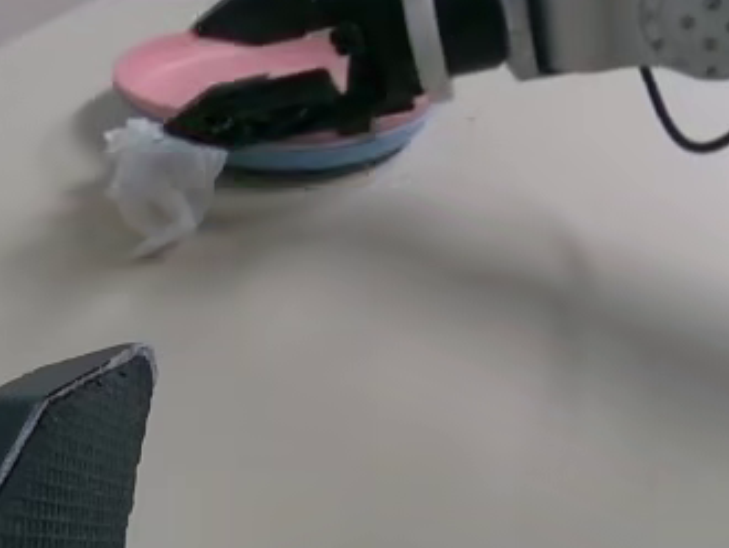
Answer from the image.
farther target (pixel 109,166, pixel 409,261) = pixel 109,166
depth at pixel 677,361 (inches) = 13
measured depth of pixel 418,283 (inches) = 15
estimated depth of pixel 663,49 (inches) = 12
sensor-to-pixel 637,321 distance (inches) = 14
